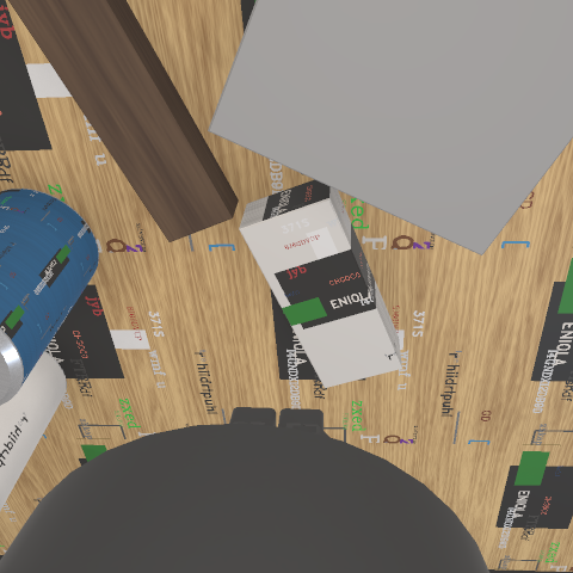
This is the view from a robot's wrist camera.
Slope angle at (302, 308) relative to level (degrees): 0
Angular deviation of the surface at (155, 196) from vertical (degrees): 90
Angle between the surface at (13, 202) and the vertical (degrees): 0
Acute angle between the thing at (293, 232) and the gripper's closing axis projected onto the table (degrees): 67
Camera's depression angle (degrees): 54
